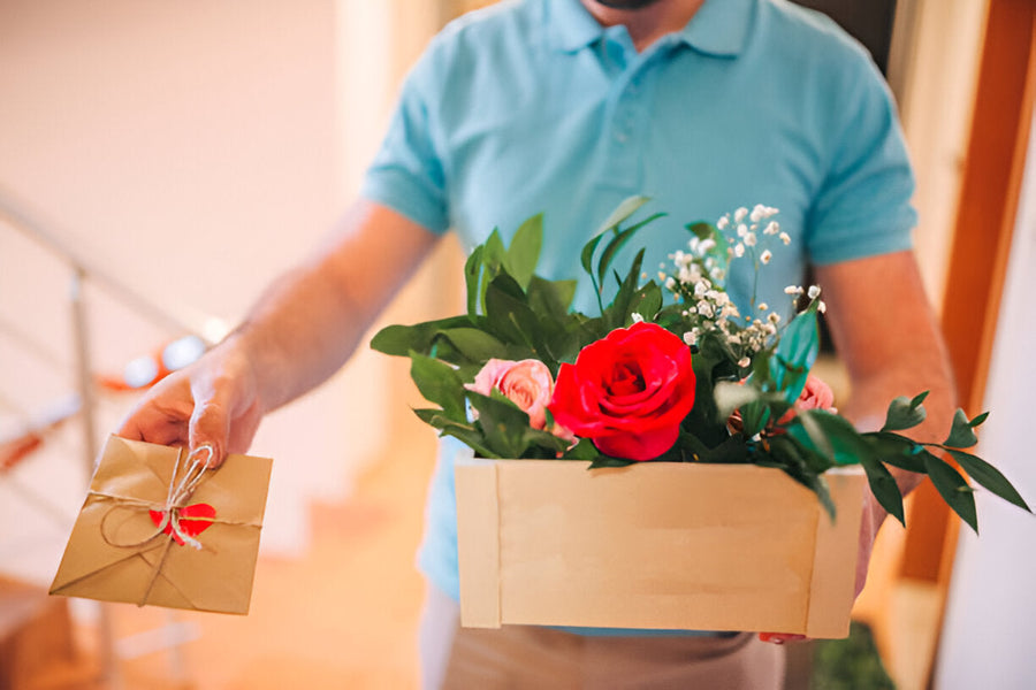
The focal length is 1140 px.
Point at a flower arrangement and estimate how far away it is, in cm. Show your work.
Position in the image: (662, 367)
Opposite edges: (381, 330), (1026, 505)
Size in pixels = √((1026 − 381)² + (505 − 330)²) = 668 px
Physical size ≈ 46.0 cm
Distance from the camera = focal length × physical size ÷ size in pixels = 1140 × 46.0 ÷ 668 = 78.5 cm
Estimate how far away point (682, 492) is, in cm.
77.0
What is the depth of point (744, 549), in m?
0.79
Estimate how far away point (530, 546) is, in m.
0.80
